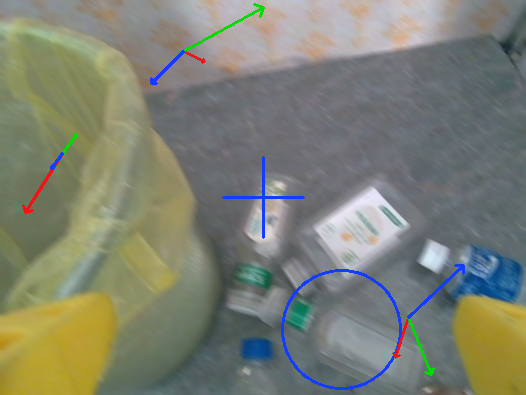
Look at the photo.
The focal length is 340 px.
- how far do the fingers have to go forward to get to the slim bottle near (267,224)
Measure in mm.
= 258
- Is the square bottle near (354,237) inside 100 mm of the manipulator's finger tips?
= No
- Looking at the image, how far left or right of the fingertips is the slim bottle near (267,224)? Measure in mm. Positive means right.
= -19
